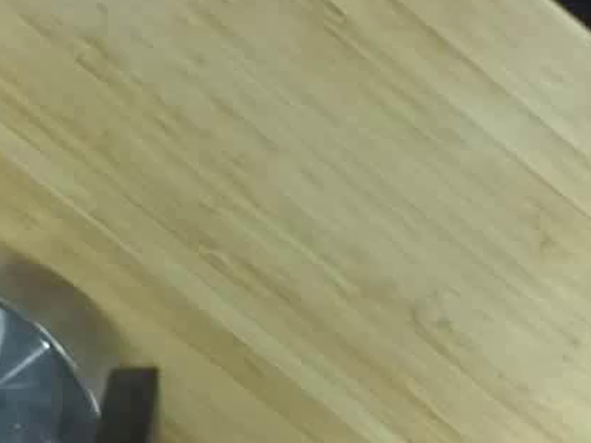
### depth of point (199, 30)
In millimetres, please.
348 millimetres.

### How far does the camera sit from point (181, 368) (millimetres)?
379 millimetres.

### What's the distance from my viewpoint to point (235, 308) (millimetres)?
371 millimetres.

